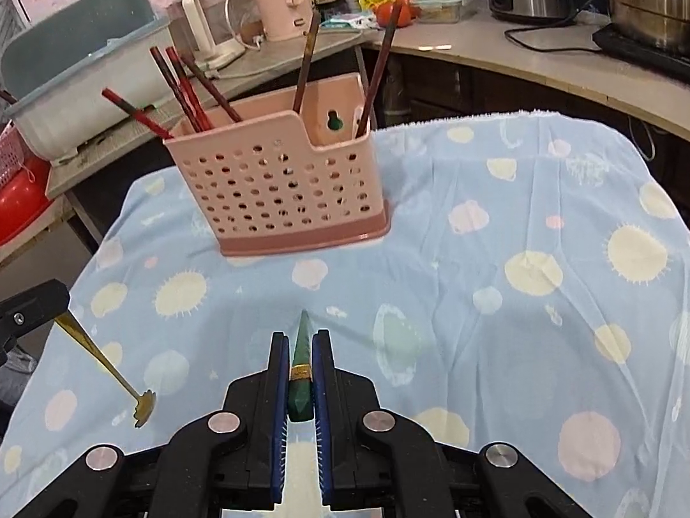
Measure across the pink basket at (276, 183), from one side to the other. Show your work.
True size ≈ 16.0 cm
Edges: (259, 95), (292, 251)
Size in the image = √((292 - 259)² + (251 - 95)²) = 159 px
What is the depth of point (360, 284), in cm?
34.3
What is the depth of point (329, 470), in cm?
6.6
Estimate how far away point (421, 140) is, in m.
0.465
